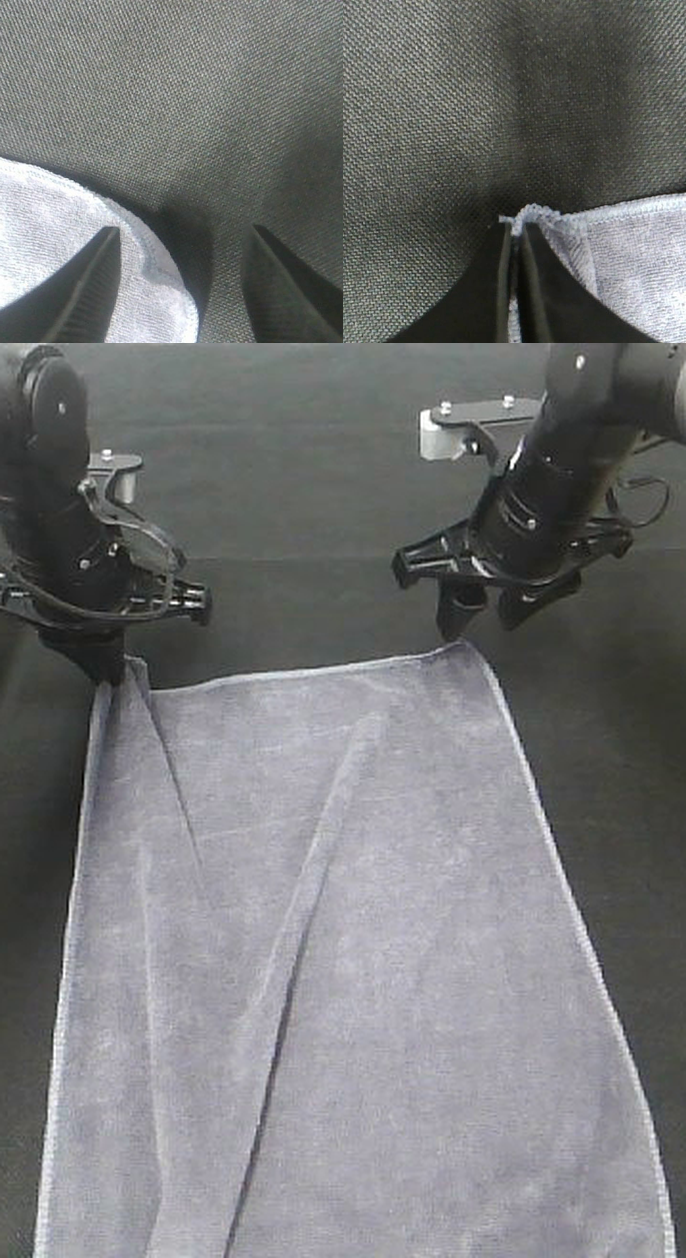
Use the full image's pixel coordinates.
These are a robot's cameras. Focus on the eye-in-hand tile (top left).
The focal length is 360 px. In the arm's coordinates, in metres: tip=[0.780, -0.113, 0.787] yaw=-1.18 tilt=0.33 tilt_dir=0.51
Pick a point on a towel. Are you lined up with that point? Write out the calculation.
Towel: pixel (23, 236)
Going straight down, the gripper lands at: (182, 227)
Gap right in the picture ≈ -0.075 m
Gap up in the picture ≈ -0.007 m
Picture right, in the arm's axes = (cos(yaw), sin(yaw)) = (cos(-1.18), sin(-1.18)) = (0.381, -0.925)
Picture up, in the arm's axes = (-sin(yaw), cos(yaw)) = (0.925, 0.381)
Move = gap right × picture right + gap up × picture up = -0.075 × (0.381, -0.925) + (-0.007) × (0.925, 0.381) = (-0.035, 0.067) m
Target = tip + move = (0.780, -0.113) + (-0.035, 0.067) = (0.745, -0.046) m
Distance to move = √((-0.035)² + 0.067²) = 0.076 m
Lined up (within 0.02 m)? 0.076 ≥ 0.02, so no
